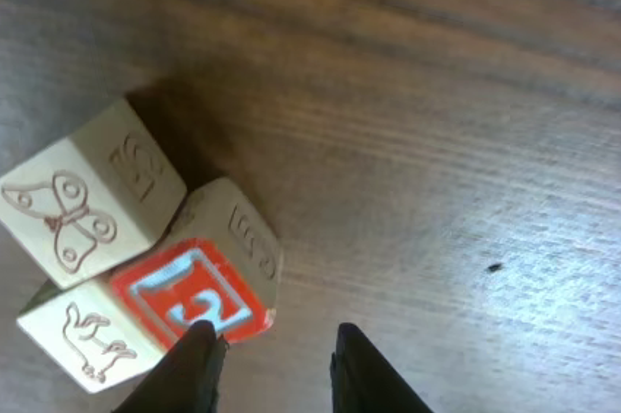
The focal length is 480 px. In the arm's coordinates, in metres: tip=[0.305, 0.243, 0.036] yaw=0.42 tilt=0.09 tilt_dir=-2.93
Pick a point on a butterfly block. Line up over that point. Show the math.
Butterfly block: pixel (86, 202)
Going straight down, the gripper lands at: (281, 269)
Gap right in the picture: about -0.041 m
Gap up in the picture: about 0.023 m
Picture right, in the arm's axes = (cos(yaw), sin(yaw)) = (cos(0.42), sin(0.42)) = (0.913, 0.408)
Picture up, in the arm's axes = (-sin(yaw), cos(yaw)) = (-0.408, 0.913)
Move = gap right * picture right + gap up * picture up = -0.041 * (0.913, 0.408) + 0.023 * (-0.408, 0.913) = (-0.047, 0.004) m
Goal = tip + move = (0.305, 0.243) + (-0.047, 0.004) = (0.258, 0.247) m
Distance to move = sqrt((-0.047)^2 + 0.004^2) = 0.047 m
Lined up before moving (within 0.02 m)? 0.047 >= 0.02, so no
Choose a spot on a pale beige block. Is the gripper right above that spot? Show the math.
Pale beige block: pixel (219, 218)
Going straight down, the gripper lands at: (281, 269)
Gap right in the picture: about -0.016 m
Gap up in the picture: about 0.014 m
Picture right, in the arm's axes = (cos(yaw), sin(yaw)) = (cos(0.42), sin(0.42)) = (0.913, 0.408)
Picture up, in the arm's axes = (-sin(yaw), cos(yaw)) = (-0.408, 0.913)
Move = gap right * picture right + gap up * picture up = -0.016 * (0.913, 0.408) + 0.014 * (-0.408, 0.913) = (-0.020, 0.006) m
Goal = tip + move = (0.305, 0.243) + (-0.020, 0.006) = (0.285, 0.249) m
Distance to move = sqrt((-0.020)^2 + 0.006^2) = 0.021 m
Lined up (within 0.02 m)? 0.021 >= 0.02, so no
